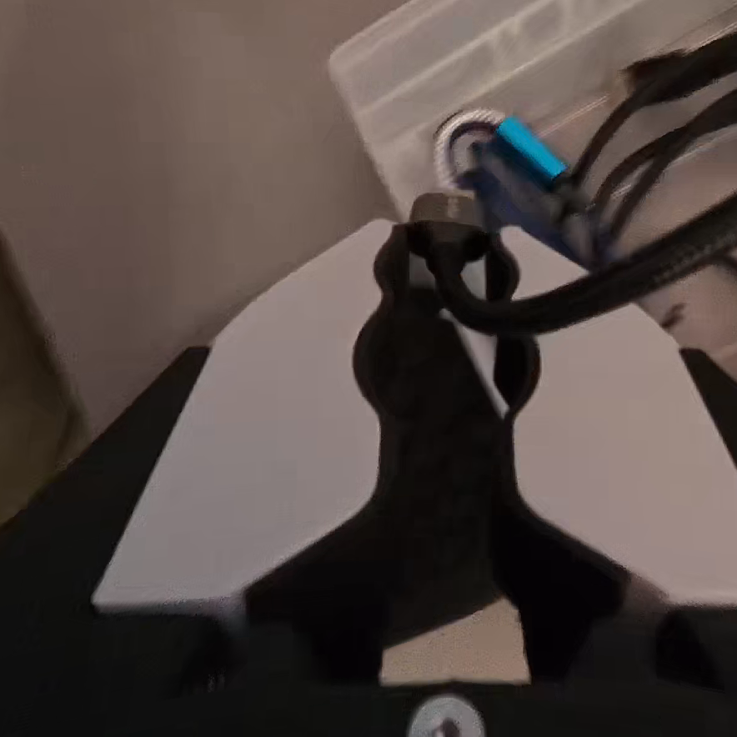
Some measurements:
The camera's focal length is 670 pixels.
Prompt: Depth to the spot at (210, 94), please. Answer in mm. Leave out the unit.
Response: 297

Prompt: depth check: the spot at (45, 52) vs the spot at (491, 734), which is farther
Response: spot at (45, 52)

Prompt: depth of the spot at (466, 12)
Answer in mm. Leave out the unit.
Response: 160

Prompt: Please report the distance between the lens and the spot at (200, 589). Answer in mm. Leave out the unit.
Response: 71

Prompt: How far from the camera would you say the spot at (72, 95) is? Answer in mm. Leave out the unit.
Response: 324

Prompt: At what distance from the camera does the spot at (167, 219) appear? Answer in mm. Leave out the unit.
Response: 312

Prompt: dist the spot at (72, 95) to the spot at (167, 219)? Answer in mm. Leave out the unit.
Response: 80

